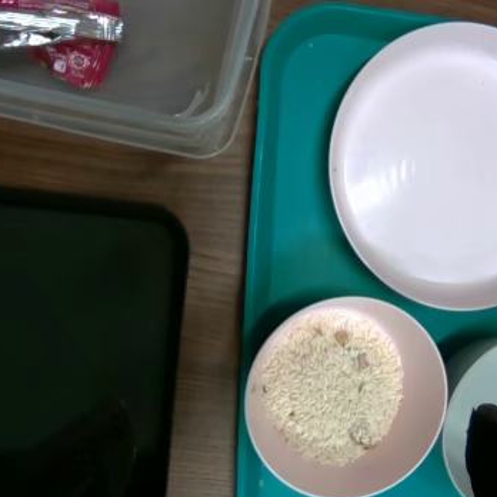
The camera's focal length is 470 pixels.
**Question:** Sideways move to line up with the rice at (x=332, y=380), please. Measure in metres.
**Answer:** 0.019 to the right

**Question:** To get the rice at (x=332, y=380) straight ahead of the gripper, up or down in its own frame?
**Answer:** down

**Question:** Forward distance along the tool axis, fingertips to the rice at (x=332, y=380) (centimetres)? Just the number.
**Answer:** 15.9

